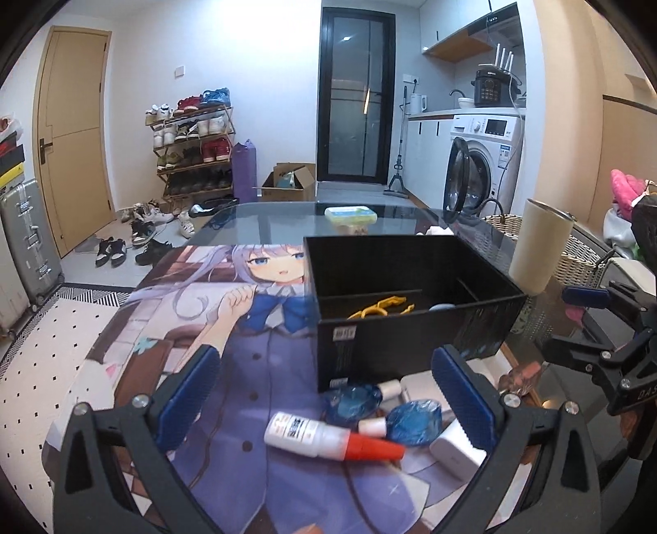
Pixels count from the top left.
Prompt: Please verify whether the lens is less than 20 centimeters from pixel [315, 478]. Return JSON.
Response: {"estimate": true}

Prompt: Please verify whether the lens is less than 30 centimeters from the small white vial @ [389, 387]. Return JSON.
Response: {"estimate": true}

Prompt: Please verify whether the lens is less than 69 centimeters from pixel [265, 100]. Return JSON.
Response: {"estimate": false}

Prompt: Please verify whether the lens is less than 18 centimeters from the white adapter block @ [456, 448]. Return JSON.
Response: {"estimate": true}

Prompt: Please verify whether the lens is less than 60 centimeters from pixel [175, 314]. Return JSON.
Response: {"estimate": true}

